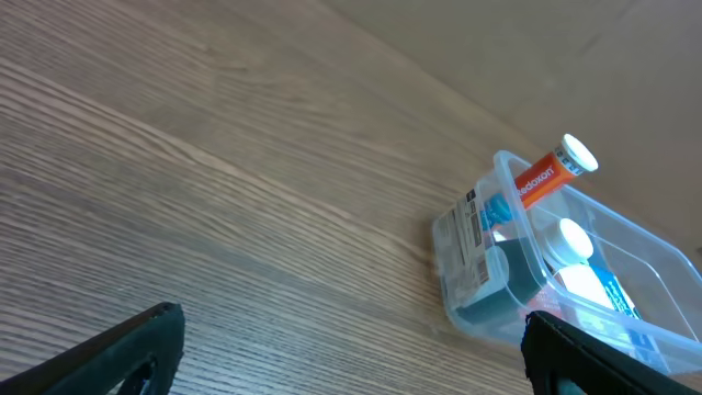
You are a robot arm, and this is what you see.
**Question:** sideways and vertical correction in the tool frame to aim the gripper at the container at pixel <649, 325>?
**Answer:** 213 mm to the right; 120 mm down

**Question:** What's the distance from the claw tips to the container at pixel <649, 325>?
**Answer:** Approx. 271 mm

